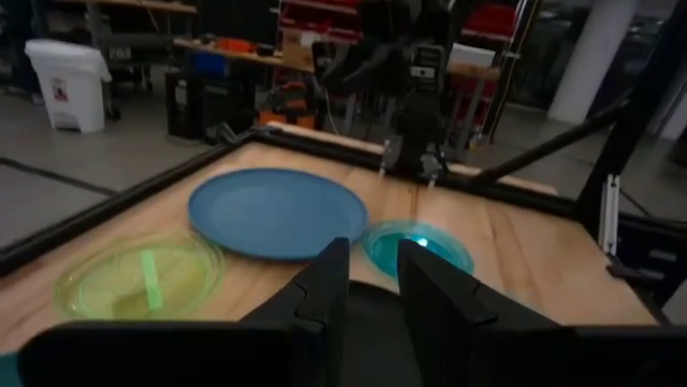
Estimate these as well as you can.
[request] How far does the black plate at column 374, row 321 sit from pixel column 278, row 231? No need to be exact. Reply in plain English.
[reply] Around 0.2 m, point to point.
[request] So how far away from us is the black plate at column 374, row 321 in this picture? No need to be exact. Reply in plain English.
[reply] About 0.4 m.
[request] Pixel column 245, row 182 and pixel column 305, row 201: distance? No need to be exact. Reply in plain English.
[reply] Estimated: 0.1 m.
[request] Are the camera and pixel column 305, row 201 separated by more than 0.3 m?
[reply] yes
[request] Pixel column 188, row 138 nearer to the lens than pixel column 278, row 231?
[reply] no
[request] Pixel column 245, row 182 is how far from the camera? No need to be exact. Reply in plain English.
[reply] The depth is 0.6 m.
